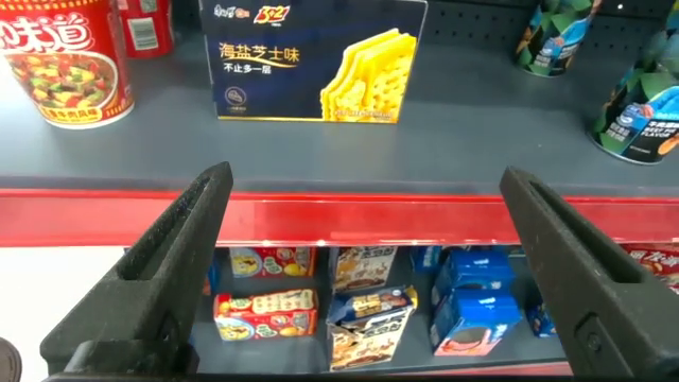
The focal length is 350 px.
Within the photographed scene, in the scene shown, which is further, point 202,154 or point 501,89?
point 501,89

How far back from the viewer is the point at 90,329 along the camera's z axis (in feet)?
0.215

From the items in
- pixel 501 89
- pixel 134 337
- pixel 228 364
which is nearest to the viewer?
pixel 134 337

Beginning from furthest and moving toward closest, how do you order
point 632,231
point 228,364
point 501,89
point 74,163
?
point 228,364
point 501,89
point 632,231
point 74,163

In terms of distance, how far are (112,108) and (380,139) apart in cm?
21.0

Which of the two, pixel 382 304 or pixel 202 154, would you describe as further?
pixel 382 304

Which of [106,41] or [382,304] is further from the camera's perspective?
[382,304]

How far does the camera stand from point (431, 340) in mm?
586

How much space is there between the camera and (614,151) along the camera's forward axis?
12.26 inches

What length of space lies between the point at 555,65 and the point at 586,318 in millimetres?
435

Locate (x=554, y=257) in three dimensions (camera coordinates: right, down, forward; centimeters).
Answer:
(6.0, 1.7, 9.5)

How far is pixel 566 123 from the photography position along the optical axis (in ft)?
1.145

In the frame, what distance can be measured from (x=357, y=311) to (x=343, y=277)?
0.157 meters

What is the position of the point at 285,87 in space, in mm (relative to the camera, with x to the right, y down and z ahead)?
(-41, -86, 274)

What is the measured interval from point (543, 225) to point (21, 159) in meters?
0.297

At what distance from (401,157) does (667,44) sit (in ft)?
0.742

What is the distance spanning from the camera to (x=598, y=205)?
0.269 m

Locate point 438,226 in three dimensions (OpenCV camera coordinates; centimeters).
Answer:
(7.5, 2.2, 25.6)

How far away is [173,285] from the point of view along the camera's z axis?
0.081m

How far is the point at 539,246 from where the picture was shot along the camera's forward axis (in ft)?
0.335

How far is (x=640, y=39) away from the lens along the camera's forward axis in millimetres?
462

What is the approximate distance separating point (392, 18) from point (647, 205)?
0.251 m

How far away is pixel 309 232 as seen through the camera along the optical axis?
24.3 centimetres
